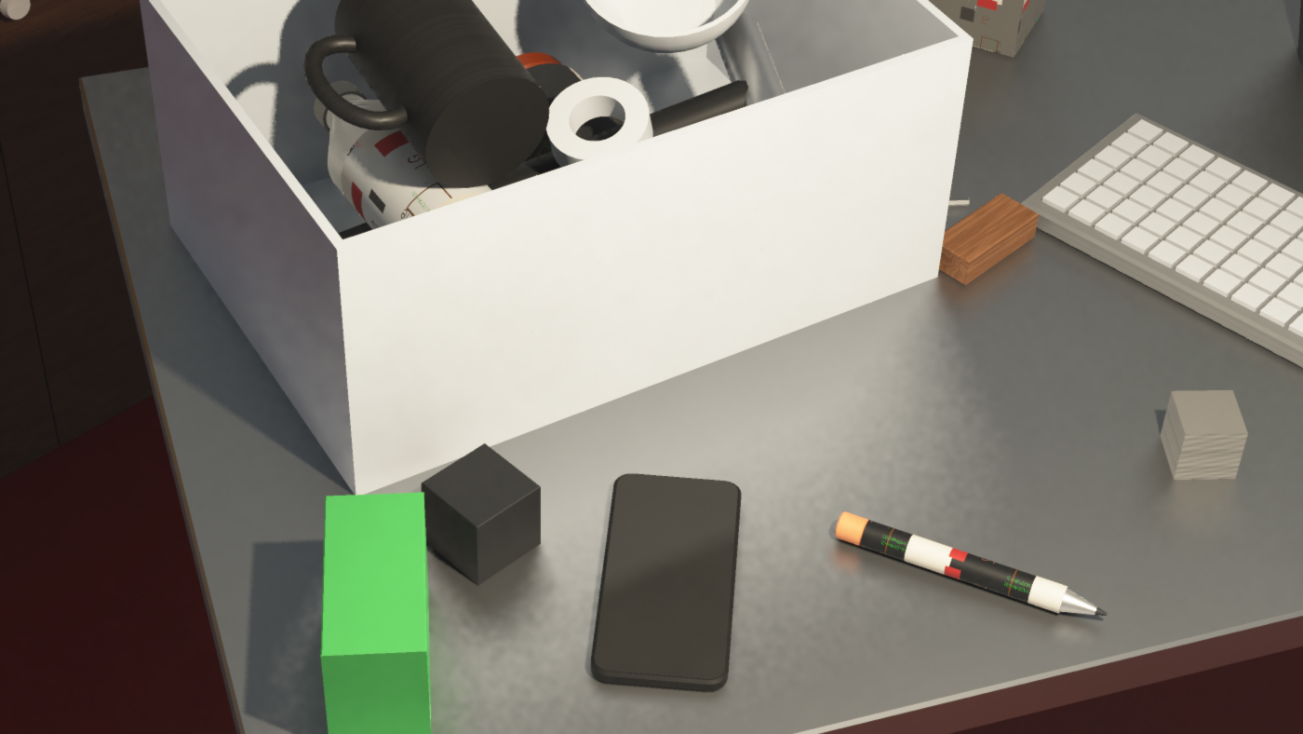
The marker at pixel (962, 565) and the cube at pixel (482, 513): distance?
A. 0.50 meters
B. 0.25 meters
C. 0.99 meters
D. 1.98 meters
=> B
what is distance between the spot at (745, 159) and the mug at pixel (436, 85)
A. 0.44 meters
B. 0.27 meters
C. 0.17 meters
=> C
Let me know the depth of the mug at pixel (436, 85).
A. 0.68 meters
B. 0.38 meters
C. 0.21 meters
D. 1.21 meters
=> D
